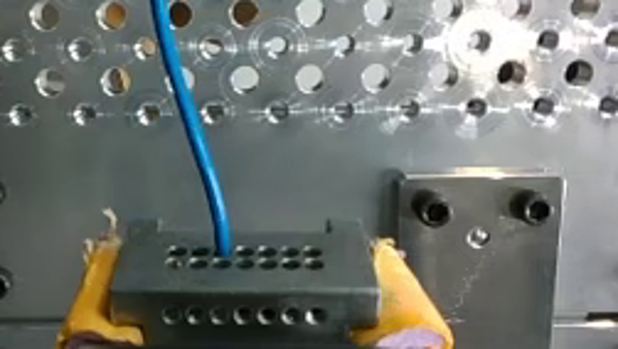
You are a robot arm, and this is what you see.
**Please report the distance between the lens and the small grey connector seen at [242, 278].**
The camera sees the small grey connector seen at [242, 278] at a depth of 111 mm.

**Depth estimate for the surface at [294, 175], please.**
Seen from the camera, the surface at [294, 175] lies at a depth of 235 mm.

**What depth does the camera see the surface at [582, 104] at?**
The surface at [582, 104] sits 237 mm from the camera.

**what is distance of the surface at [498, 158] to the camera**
The depth of the surface at [498, 158] is 239 mm.

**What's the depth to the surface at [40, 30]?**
The depth at the surface at [40, 30] is 218 mm.

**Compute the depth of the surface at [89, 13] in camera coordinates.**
The range from the camera to the surface at [89, 13] is 218 mm.

